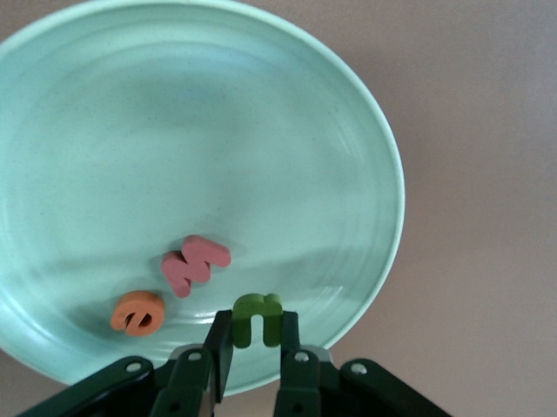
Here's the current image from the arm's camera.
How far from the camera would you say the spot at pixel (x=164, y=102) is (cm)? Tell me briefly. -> The spot at pixel (x=164, y=102) sits about 14.3cm away.
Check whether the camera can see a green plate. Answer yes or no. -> Yes.
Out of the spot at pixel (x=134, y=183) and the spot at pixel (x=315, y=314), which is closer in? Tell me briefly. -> The spot at pixel (x=134, y=183) is nearer.
